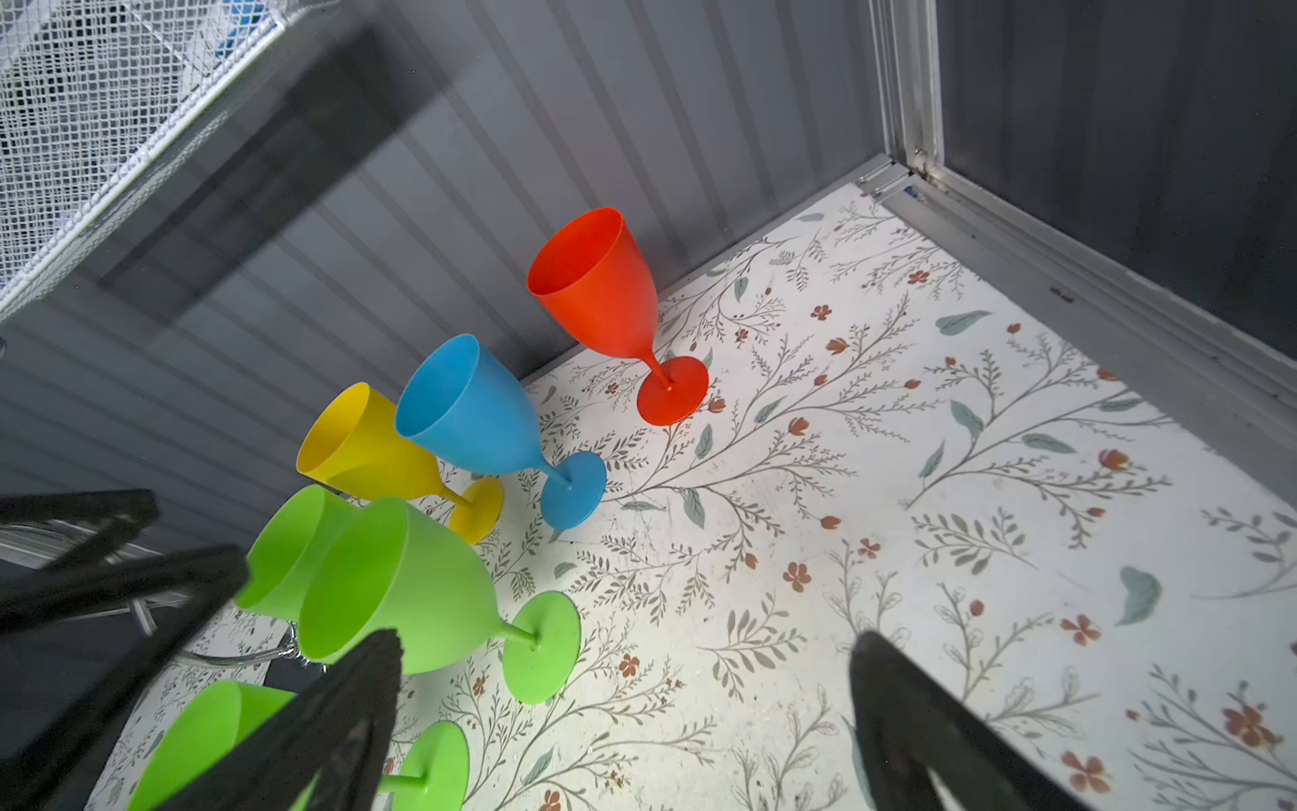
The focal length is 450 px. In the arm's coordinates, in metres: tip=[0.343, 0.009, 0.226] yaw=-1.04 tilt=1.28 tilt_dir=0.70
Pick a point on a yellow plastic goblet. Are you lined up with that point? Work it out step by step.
Yellow plastic goblet: pixel (358, 457)
Where the gripper would land if it went straight down: (828, 776)
Offset right in the image ≈ -0.274 m
Offset up in the image ≈ 0.191 m
Image right, in the arm's axes = (cos(yaw), sin(yaw)) = (cos(-1.04), sin(-1.04)) = (0.506, -0.862)
Image up, in the arm's axes = (-sin(yaw), cos(yaw)) = (0.862, 0.506)
Move = offset right × image right + offset up × image up = -0.274 × (0.506, -0.862) + 0.191 × (0.862, 0.506) = (0.026, 0.333) m
Target = tip + move = (0.343, 0.009) + (0.026, 0.333) = (0.369, 0.342) m
Distance to move = √(0.026² + 0.333²) = 0.334 m
Lined up (within 0.02 m)? 0.334 ≥ 0.02, so no
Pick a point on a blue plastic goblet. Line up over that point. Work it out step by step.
Blue plastic goblet: pixel (466, 412)
Where the gripper would land if it went straight down: (828, 776)
Offset right in the image ≈ -0.148 m
Offset up in the image ≈ 0.174 m
Image right, in the arm's axes = (cos(yaw), sin(yaw)) = (cos(-1.04), sin(-1.04)) = (0.506, -0.862)
Image up, in the arm's axes = (-sin(yaw), cos(yaw)) = (0.862, 0.506)
Move = offset right × image right + offset up × image up = -0.148 × (0.506, -0.862) + 0.174 × (0.862, 0.506) = (0.075, 0.216) m
Target = tip + move = (0.343, 0.009) + (0.075, 0.216) = (0.418, 0.225) m
Distance to move = √(0.075² + 0.216²) = 0.229 m
Lined up before the move (within 0.02 m)? 0.229 ≥ 0.02, so no
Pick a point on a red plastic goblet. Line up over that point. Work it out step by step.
Red plastic goblet: pixel (592, 280)
Where the gripper would land if it went straight down: (828, 776)
Offset right in the image ≈ -0.047 m
Offset up in the image ≈ 0.230 m
Image right, in the arm's axes = (cos(yaw), sin(yaw)) = (cos(-1.04), sin(-1.04)) = (0.506, -0.862)
Image up, in the arm's axes = (-sin(yaw), cos(yaw)) = (0.862, 0.506)
Move = offset right × image right + offset up × image up = -0.047 × (0.506, -0.862) + 0.230 × (0.862, 0.506) = (0.174, 0.157) m
Target = tip + move = (0.343, 0.009) + (0.174, 0.157) = (0.517, 0.166) m
Distance to move = √(0.174² + 0.157²) = 0.234 m
Lined up before the move (within 0.02 m)? 0.234 ≥ 0.02, so no
